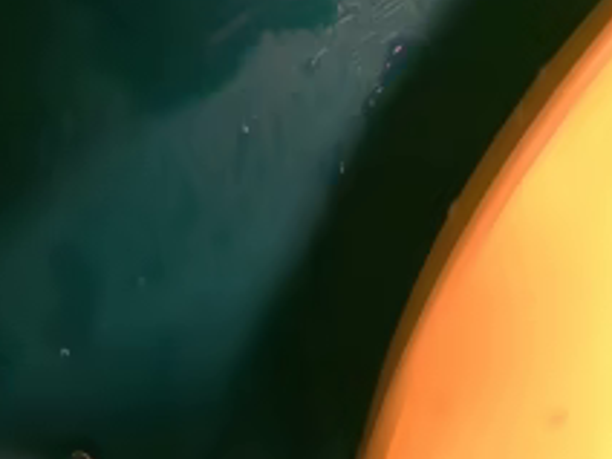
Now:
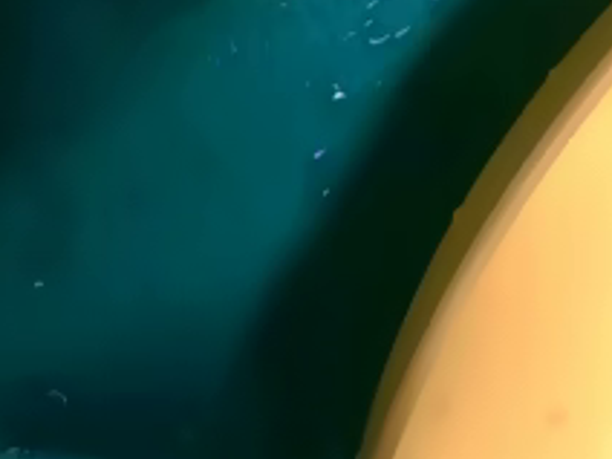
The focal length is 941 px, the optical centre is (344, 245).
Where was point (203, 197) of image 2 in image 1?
[218, 268]
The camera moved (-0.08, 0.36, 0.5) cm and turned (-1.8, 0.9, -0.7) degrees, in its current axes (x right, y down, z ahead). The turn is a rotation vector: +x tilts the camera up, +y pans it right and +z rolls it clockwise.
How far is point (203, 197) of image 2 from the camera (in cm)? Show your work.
In image 1: (218, 268)
Lens distortion: small
With the camera's turn undone = (218, 268) rotated by (1.8, -0.9, 0.7) degrees = (203, 237)
Parallax in y = 237 - 197 = 40 px
Pixels from centre = 237 - 245 = -8 px
Depth = (focal length * move down - pixels from centre * move ahead) / parallax = (941 * 0.36 - (-8) * 0.5) / 40 = (338.76 - (-4)) / 40 = 342.76 / 40 = 8.6 cm
